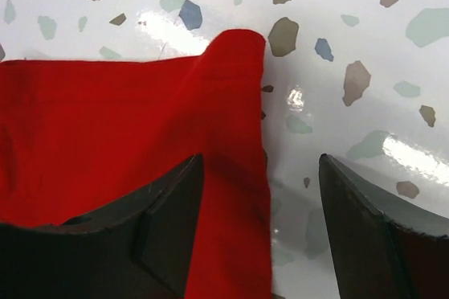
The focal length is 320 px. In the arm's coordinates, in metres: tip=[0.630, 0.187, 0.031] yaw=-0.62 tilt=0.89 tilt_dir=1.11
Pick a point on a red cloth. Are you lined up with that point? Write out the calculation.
Red cloth: pixel (91, 131)
Going straight down, the gripper lands at: (262, 161)
Gap right in the image: about -0.097 m
Gap up in the image: about 0.013 m
Image right, in the arm's axes = (cos(yaw), sin(yaw)) = (cos(-0.62), sin(-0.62)) = (0.814, -0.581)
Image up, in the arm's axes = (-sin(yaw), cos(yaw)) = (0.581, 0.814)
Move = gap right * image right + gap up * image up = -0.097 * (0.814, -0.581) + 0.013 * (0.581, 0.814) = (-0.071, 0.067) m
Target = tip + move = (0.630, 0.187) + (-0.071, 0.067) = (0.559, 0.254) m
Length of the move = sqrt((-0.071)^2 + 0.067^2) = 0.098 m
Lined up (within 0.02 m)? 0.098 >= 0.02, so no
